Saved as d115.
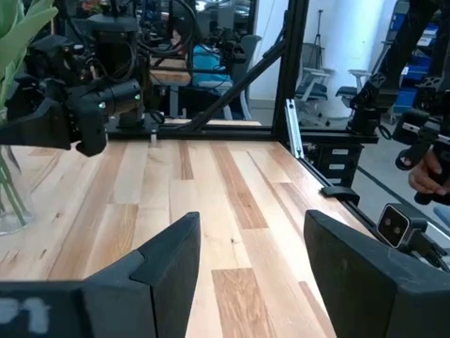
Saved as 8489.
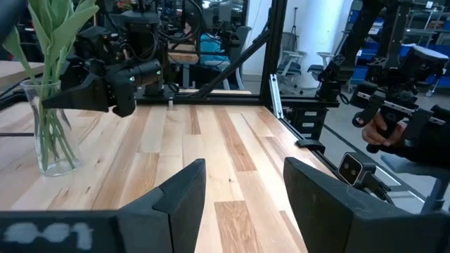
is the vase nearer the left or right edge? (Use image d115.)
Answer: left
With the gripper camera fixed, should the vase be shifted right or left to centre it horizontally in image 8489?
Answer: right
